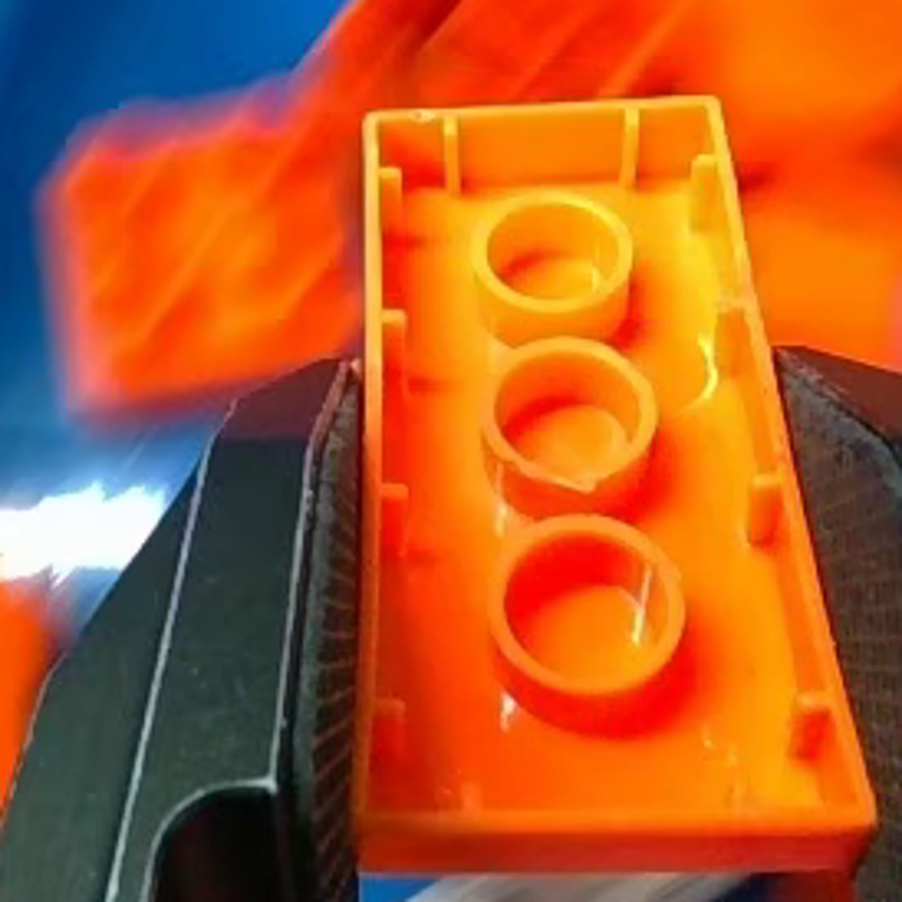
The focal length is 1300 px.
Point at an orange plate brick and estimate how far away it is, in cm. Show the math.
Position in the image: (597, 656)
Opposite edges: (367, 487), (795, 483)
Apparent size = sqrt((795 - 367)^2 + (487 - 483)^2) = 428 px
Physical size: about 2.9 cm
Distance = focal length * physical size / apparent size = 1300 * 2.9 / 428 = 8.8 cm
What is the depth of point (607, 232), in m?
0.105
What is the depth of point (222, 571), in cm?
7.2
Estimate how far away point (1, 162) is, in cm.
15.5
